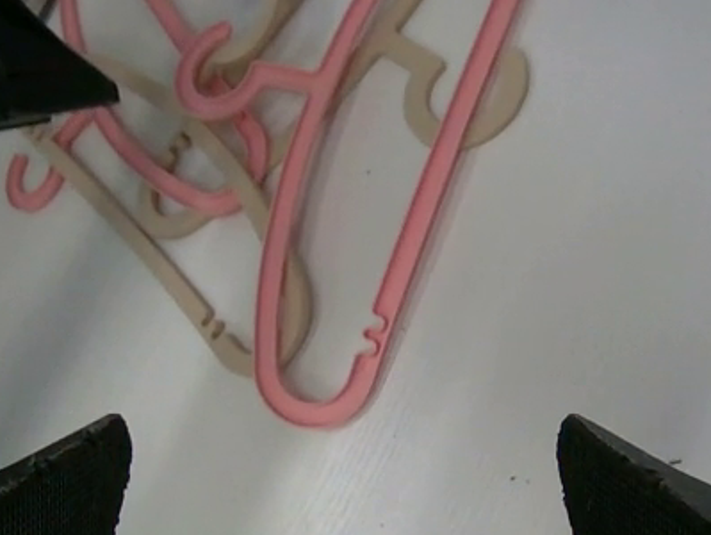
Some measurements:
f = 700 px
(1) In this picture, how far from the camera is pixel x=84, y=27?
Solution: roughly 67.3 centimetres
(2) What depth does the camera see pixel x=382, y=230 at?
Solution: roughly 43.5 centimetres
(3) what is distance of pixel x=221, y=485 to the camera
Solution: roughly 43.0 centimetres
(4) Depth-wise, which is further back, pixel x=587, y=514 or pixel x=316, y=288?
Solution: pixel x=316, y=288
